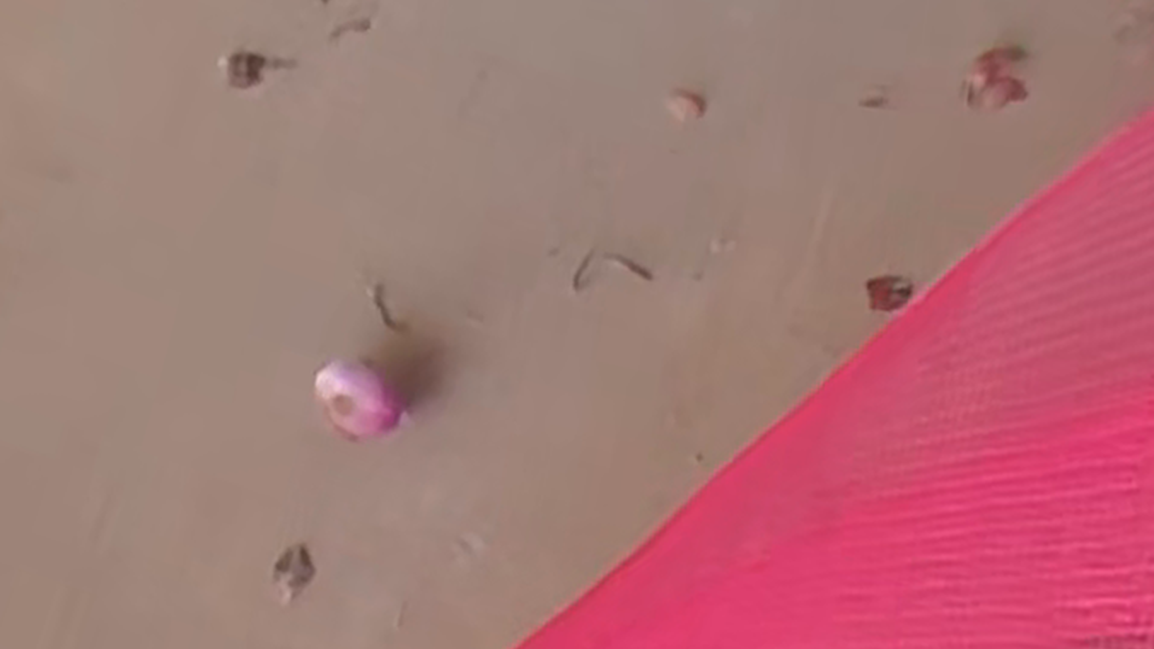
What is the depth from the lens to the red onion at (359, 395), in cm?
103.2
